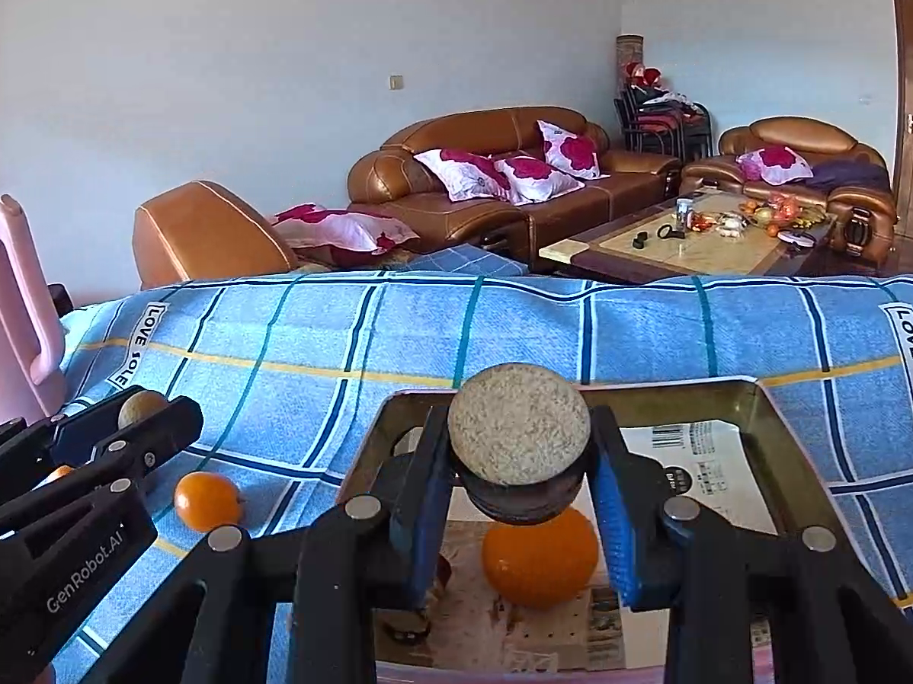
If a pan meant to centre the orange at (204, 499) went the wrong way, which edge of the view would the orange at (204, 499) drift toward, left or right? Left
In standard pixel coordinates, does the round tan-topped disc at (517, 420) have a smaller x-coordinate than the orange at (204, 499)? No
